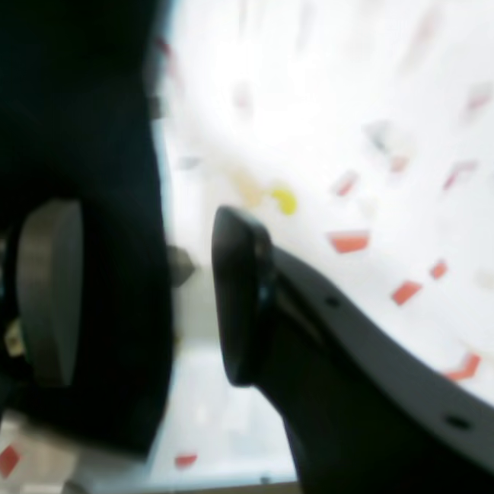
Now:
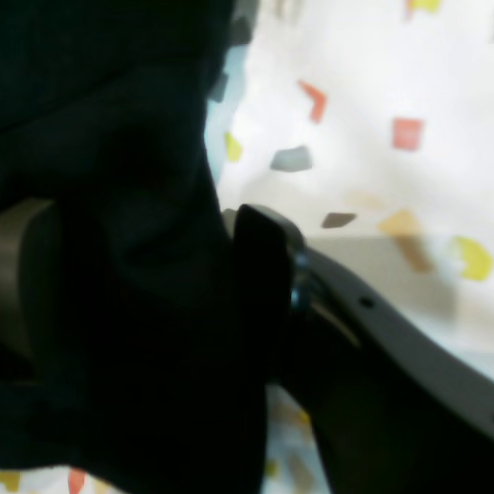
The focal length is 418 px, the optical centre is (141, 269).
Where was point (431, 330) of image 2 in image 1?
hidden
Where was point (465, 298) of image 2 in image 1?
[300, 244]
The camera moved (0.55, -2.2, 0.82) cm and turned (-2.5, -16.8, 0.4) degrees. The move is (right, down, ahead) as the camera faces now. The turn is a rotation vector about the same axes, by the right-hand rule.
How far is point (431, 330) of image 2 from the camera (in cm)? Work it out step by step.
Match in image 1: hidden, so can't triangulate
Estimated depth ≈ 11.2 cm
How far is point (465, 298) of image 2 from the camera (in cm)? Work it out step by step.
Match in image 1: (300, 244)
Lens distortion: small
Corrected for the turn = (300, 244) rotated by (2.5, 16.8, -0.4) degrees = (464, 218)
Disparity in y = 218 - 298 = -80 px
Pixels from centre = 218 - 269 = -51 px
Depth = (focal length × move down - pixels from centre × move ahead) / disparity = (418 × (-2.2) - (-51) × 0.82) / (-80) = (-919.6 - (-41.82)) / (-80) = -877.78 / (-80) = 11.0 cm
